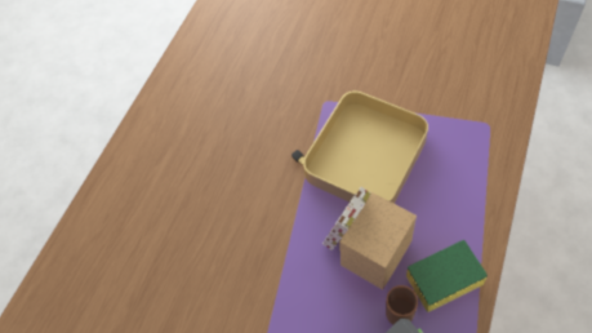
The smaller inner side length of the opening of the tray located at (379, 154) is 17.2 cm.
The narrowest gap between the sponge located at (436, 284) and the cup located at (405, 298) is 1.5 cm.
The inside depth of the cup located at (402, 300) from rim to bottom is 5.4 cm.
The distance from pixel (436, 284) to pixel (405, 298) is 5.7 cm.
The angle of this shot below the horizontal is 60°.
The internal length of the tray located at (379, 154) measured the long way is 19.9 cm.
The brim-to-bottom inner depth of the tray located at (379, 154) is 3.9 cm.
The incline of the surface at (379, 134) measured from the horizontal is 0°.
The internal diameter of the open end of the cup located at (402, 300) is 4.4 cm.
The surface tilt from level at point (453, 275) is 0°.
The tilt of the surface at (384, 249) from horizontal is 1°.
